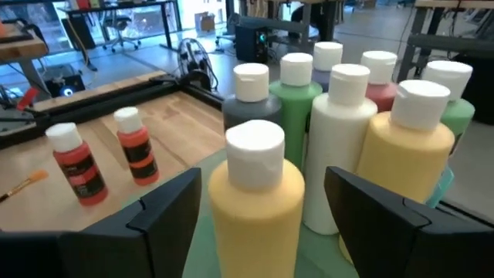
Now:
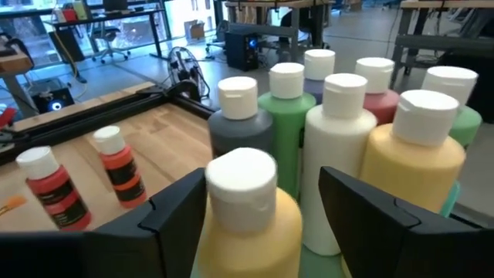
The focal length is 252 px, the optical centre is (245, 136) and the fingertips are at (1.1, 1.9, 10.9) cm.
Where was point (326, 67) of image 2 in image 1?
[334, 59]
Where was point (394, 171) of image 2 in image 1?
[390, 152]
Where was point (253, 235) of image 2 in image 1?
[261, 192]
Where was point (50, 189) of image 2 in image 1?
[74, 162]
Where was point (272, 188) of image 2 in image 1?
[281, 154]
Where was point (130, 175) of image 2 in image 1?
[145, 154]
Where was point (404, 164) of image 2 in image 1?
[399, 146]
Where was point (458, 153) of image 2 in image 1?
[448, 137]
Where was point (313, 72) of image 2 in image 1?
[321, 63]
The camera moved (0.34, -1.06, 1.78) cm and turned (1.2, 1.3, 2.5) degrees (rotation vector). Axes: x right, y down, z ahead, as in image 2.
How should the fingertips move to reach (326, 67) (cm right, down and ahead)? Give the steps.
Same point in image 1: (334, 59)
Lens distortion: small
Corrected for the turn = (334, 59) rotated by (-1.2, -1.3, -2.5) degrees = (324, 62)
Parallax in y = 62 - 67 = -5 px, too small to triangulate
Depth ≈ 22.4 cm
Right of the camera = (x - centre x) × depth / focal length = (326 - 245) × 22.4 / 252 = 7.2 cm
Down from the camera = (y - centre y) × depth / focal length = (67 - 136) × 22.4 / 252 = -6.1 cm
Offset = (right, down, depth) - fingertips = (7.2, -6.1, 22.4) - (1.1, 1.9, 10.9) = (6.1, -8.0, 11.5) cm
Between the fingers? no
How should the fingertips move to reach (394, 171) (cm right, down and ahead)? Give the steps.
Same point in image 1: (390, 152)
Lens distortion: small
Corrected for the turn = (390, 152) rotated by (-1.2, -1.3, -2.5) degrees = (383, 151)
Parallax in y = 151 - 171 = -20 px
Pixels from centre = 151 - 136 = 15 px
Depth = (focal length × move down - pixels from centre × move ahead) / parallax = (252 × (-1.06) - 15 × 1.78) / (-20) = (-267.12 - 26.7) / (-20) = -293.82 / (-20) = 14.7 cm
Right of the camera = (x - centre x) × depth / focal length = (394 - 245) × 14.7 / 252 = 8.7 cm
Down from the camera = (y - centre y) × depth / focal length = (171 - 136) × 14.7 / 252 = 2.0 cm
Offset = (right, down, depth) - fingertips = (8.7, 2.0, 14.7) - (1.1, 1.9, 10.9) = (7.6, 0.1, 3.8) cm
Between the fingers? no
